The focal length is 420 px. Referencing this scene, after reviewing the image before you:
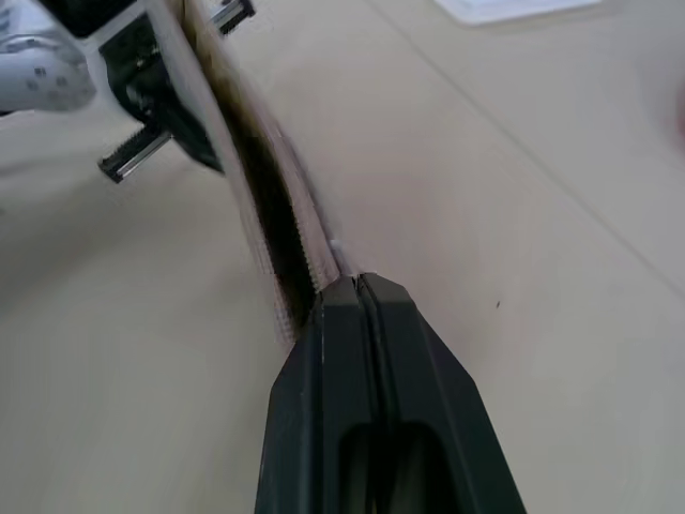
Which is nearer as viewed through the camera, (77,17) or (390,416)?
(390,416)

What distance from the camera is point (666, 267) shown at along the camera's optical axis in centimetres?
27.3

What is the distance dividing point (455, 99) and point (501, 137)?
60mm

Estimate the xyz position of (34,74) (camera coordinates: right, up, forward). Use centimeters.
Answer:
(-18.5, 11.1, 25.6)

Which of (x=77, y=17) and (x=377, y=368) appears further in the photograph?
(x=77, y=17)

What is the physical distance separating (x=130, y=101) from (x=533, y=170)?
285 millimetres

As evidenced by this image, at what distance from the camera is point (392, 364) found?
0.207 feet

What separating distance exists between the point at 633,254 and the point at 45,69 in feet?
1.289

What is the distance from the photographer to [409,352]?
2.59 inches

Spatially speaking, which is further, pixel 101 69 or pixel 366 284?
pixel 101 69

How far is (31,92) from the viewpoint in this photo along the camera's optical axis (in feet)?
0.868

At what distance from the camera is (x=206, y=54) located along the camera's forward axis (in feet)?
0.399

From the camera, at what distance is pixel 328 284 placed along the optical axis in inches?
3.55

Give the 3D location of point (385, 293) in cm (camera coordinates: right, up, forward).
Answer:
(0.9, -0.7, 7.9)

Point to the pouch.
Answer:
(268, 183)

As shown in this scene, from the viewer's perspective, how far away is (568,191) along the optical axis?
0.317m

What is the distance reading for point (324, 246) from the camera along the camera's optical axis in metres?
0.096
